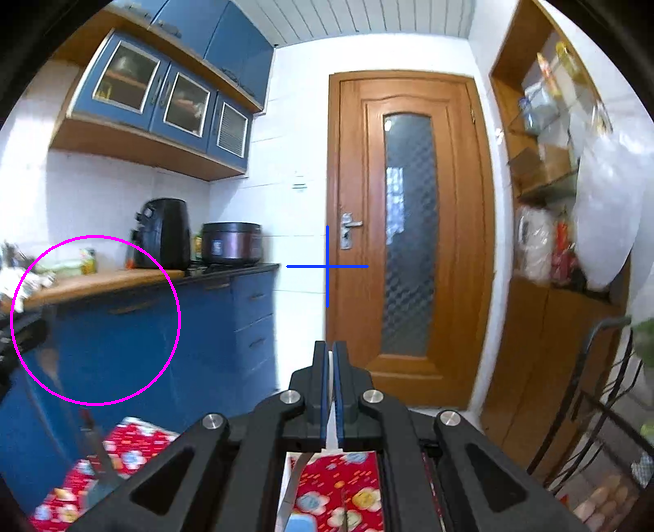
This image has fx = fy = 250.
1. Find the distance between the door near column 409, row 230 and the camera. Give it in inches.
46.1 inches
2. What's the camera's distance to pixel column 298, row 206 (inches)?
50.9 inches
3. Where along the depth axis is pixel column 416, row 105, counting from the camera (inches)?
41.2 inches
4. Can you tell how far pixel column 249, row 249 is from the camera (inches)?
44.5 inches
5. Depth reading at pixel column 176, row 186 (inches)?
45.3 inches
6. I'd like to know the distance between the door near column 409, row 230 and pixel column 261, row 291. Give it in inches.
31.4 inches
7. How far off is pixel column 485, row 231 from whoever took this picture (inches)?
41.5 inches
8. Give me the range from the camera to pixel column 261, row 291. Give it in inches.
48.7 inches
